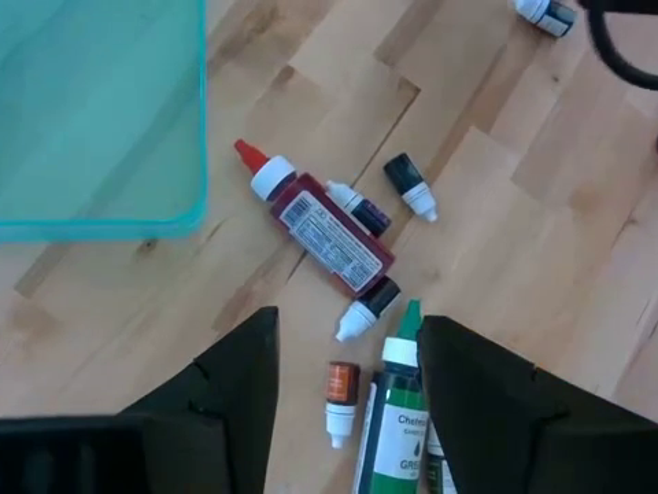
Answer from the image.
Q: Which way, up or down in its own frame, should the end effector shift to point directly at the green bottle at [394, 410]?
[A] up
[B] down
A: [B]
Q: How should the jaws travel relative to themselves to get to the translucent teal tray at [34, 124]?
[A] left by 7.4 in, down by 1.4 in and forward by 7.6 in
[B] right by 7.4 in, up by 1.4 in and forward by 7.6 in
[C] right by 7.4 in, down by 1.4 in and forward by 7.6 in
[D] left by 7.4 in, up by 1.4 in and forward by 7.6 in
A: [D]
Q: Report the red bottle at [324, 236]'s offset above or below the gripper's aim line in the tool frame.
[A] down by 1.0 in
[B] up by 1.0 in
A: [A]
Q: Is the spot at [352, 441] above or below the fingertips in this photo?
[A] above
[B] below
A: [B]
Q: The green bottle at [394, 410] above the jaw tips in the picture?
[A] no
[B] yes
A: [A]
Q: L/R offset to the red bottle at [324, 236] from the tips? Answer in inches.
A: Left by 0.2 in
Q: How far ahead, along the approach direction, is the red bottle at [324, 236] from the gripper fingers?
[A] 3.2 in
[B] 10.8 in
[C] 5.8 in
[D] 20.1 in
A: [C]
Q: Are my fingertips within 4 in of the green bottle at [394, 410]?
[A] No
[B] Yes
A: [A]
